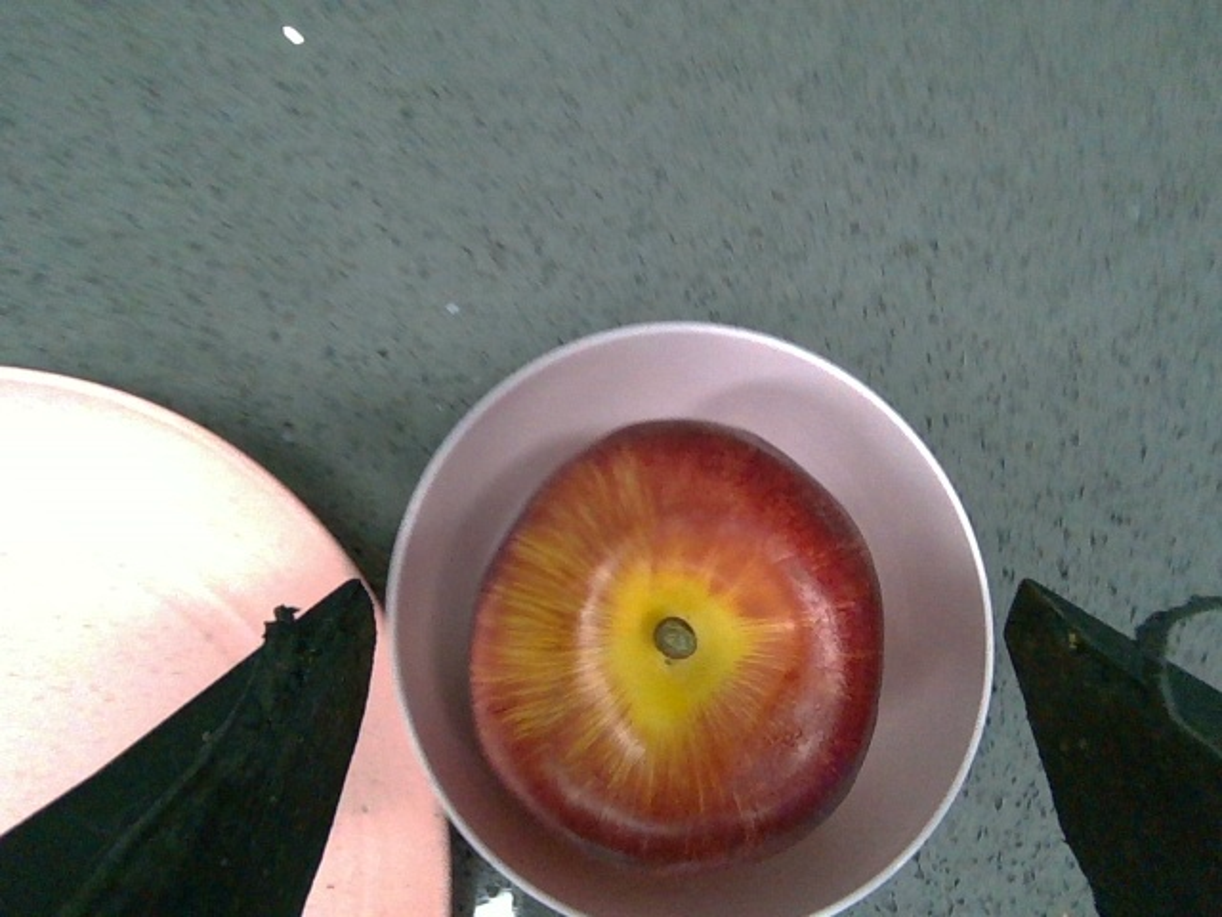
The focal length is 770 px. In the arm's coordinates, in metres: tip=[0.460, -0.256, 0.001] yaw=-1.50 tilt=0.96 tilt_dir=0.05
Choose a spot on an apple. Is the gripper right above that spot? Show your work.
Apple: at (674, 640)
Where the gripper would land: (667, 642)
Error right in the image: about 0.001 m
Error up in the image: about 0.000 m
Image right, in the arm's axes = (cos(yaw), sin(yaw)) = (cos(-1.50), sin(-1.50)) = (0.071, -0.997)
Image up, in the arm's axes = (-sin(yaw), cos(yaw)) = (0.997, 0.071)
Move = error right * image right + error up * image up = 0.001 * (0.071, -0.997) + 0.000 * (0.997, 0.071) = (0.000, -0.001) m
New position = tip + move = (0.460, -0.256) + (0.000, -0.001) = (0.460, -0.257) m
Distance to move = sqrt(0.000^2 + (-0.001)^2) = 0.001 m
Lined up (within 0.02 m)? 0.001 < 0.02, so yes
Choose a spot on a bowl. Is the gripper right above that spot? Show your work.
Bowl: at (898, 516)
Where the gripper would land: (667, 642)
Error right in the image: about 0.053 m
Error up in the image: about 0.033 m
Image right, in the arm's axes = (cos(yaw), sin(yaw)) = (cos(-1.50), sin(-1.50)) = (0.071, -0.997)
Image up, in the arm's axes = (-sin(yaw), cos(yaw)) = (0.997, 0.071)
Move = error right * image right + error up * image up = 0.053 * (0.071, -0.997) + 0.033 * (0.997, 0.071) = (0.037, -0.050) m
New position = tip + move = (0.460, -0.256) + (0.037, -0.050) = (0.497, -0.306) m
Distance to move = sqrt(0.037^2 + (-0.050)^2) = 0.062 m
Lined up (within 0.02 m)? 0.062 >= 0.02, so no
